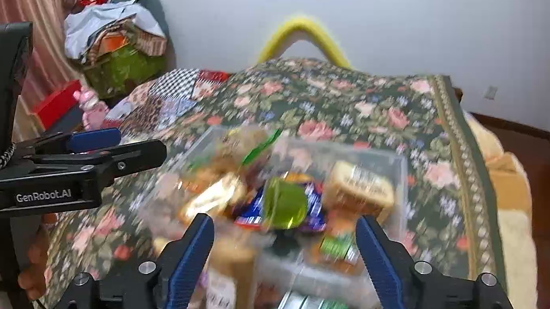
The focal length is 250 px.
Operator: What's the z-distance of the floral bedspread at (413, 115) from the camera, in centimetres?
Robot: 43.7 centimetres, roughly.
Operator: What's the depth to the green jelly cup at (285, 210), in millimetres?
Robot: About 221 millimetres from the camera.
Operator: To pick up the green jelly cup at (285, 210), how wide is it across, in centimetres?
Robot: I'd say 4.2 centimetres.
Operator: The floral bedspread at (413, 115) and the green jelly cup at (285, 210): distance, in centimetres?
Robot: approx 36.1 centimetres
